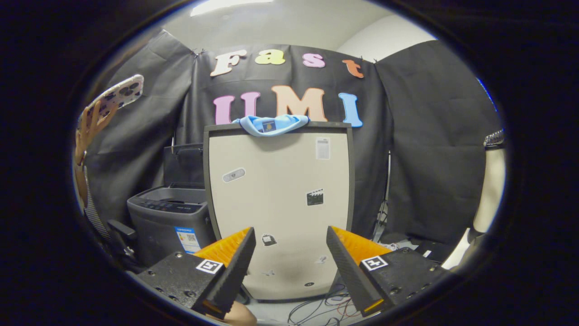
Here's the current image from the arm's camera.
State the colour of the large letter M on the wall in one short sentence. The letter M is peach-orange.
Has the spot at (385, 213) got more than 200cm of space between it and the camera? no
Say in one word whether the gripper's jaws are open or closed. Open
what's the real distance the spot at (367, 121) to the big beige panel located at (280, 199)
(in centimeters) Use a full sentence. The big beige panel located at (280, 199) lies at a distance from the spot at (367, 121) of about 88.9cm.
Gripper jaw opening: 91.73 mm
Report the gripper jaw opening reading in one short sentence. The gripper jaw opening reads 91.73 mm.
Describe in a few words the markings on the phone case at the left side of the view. Dark spots on a pale background
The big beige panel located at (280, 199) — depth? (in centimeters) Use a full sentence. In camera coordinates, the big beige panel located at (280, 199) has a depth of 31.9cm.
